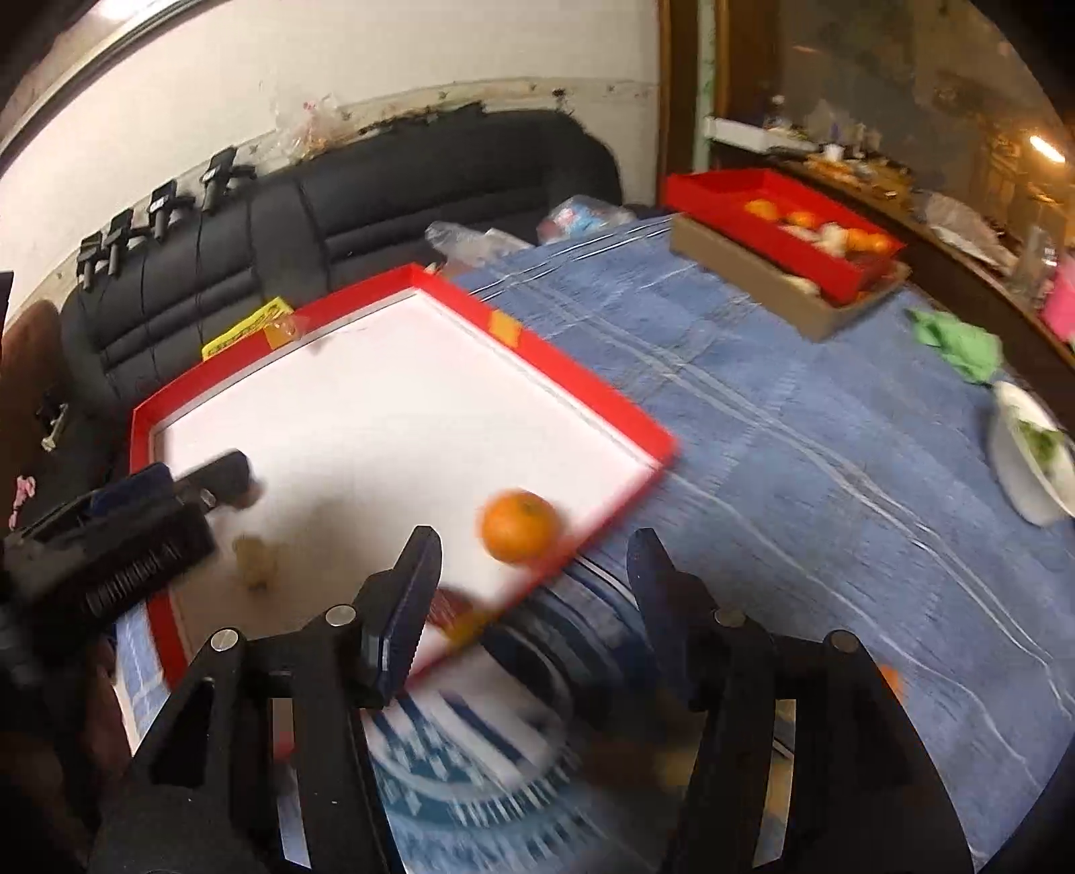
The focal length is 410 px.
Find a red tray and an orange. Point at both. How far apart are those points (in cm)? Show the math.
Red tray: at (714, 198), depth ≈ 33.5 cm
Orange: at (521, 523), depth ≈ 16.2 cm
Offset across the image ≈ 33.3 cm
Depth offset = 33.5 - 16.2 = 17.3 cm
Total distance = √(offset across the image² + depth offset²) = √(33.3² + 17.3²) = 37.5 cm
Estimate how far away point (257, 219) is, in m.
0.767
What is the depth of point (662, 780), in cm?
11.1
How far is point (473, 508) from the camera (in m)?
0.195
